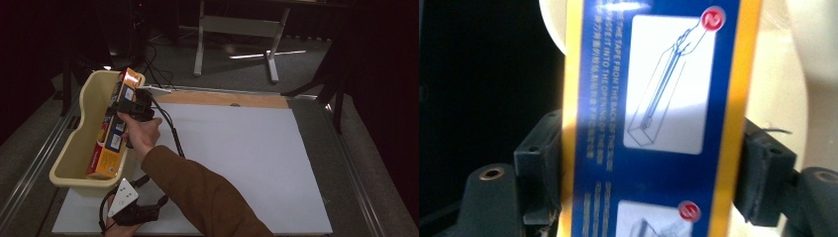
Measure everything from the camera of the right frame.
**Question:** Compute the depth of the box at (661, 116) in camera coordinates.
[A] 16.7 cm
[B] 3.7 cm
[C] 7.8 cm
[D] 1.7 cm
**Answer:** C

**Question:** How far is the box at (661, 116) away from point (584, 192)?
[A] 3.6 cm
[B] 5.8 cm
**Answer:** A

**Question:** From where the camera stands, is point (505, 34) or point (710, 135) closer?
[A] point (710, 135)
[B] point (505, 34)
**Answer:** A

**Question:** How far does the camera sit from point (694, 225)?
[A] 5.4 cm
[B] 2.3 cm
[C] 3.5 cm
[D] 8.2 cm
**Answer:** D

